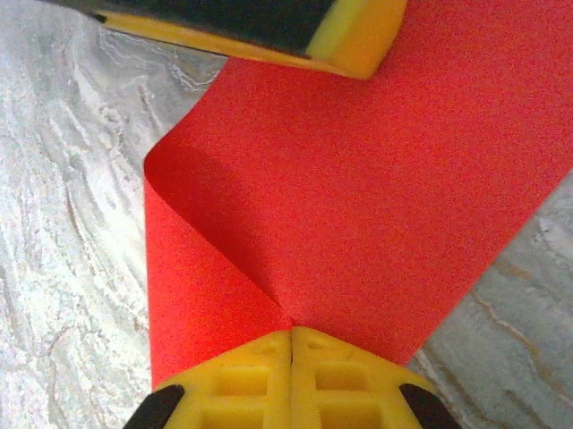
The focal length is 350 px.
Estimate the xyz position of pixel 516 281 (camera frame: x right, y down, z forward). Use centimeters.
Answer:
(5.1, 1.5, 7.7)

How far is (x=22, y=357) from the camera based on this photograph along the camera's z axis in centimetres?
15.2

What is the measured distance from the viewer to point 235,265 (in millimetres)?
107

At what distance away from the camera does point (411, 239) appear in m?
0.085

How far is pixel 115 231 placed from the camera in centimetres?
13.3

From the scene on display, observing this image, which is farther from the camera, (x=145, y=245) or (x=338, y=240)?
(x=145, y=245)

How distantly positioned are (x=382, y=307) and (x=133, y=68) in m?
0.126

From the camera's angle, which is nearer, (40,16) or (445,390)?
(445,390)

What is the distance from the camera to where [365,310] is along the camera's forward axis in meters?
0.089

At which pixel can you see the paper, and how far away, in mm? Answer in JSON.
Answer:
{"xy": [376, 179], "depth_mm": 90}

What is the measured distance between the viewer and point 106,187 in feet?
0.450

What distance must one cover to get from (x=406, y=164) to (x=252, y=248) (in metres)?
0.049

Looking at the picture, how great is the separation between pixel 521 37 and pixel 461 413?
8.7cm

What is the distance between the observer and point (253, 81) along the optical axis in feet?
0.359

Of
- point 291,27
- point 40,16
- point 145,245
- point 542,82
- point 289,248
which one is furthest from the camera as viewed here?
point 40,16

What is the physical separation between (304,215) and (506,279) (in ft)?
0.167

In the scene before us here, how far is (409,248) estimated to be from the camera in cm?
8.6

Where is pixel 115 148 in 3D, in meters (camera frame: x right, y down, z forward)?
(-0.068, -0.026, 0.137)
